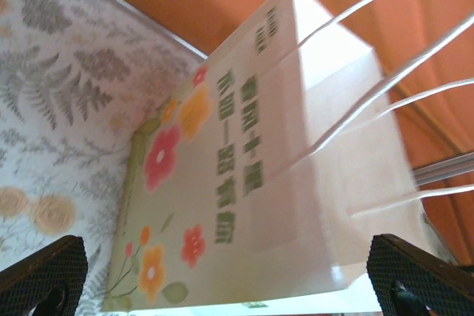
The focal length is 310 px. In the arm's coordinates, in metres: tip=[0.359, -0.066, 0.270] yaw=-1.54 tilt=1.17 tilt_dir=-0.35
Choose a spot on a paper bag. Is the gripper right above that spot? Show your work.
Paper bag: pixel (240, 223)
Spot straight below the gripper: (27, 306)
Offset right in the picture ~ 0.061 m
Offset up in the picture ~ 0.035 m
Picture right, in the arm's axes = (cos(yaw), sin(yaw)) = (cos(-1.54), sin(-1.54)) = (0.031, -1.000)
Picture up, in the arm's axes = (-sin(yaw), cos(yaw)) = (1.000, 0.031)
Move = offset right * picture right + offset up * picture up = 0.061 * (0.031, -1.000) + 0.035 * (1.000, 0.031) = (0.037, -0.060) m
Target = tip + move = (0.359, -0.066) + (0.037, -0.060) = (0.396, -0.126) m
Length of the move = sqrt(0.037**2 + (-0.060)**2) = 0.070 m
Lined up (within 0.02 m)? 0.070 >= 0.02, so no
